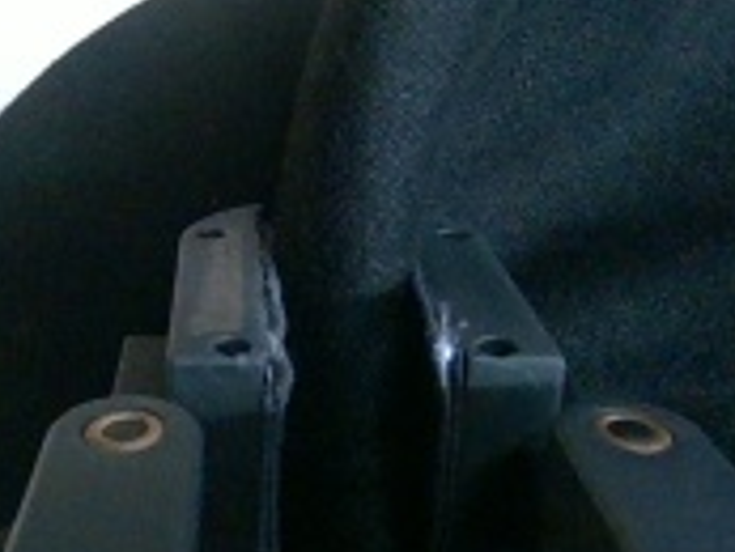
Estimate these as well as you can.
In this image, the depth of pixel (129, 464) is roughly 7 centimetres.
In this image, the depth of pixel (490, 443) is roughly 8 centimetres.
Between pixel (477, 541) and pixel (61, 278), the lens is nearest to pixel (477, 541).
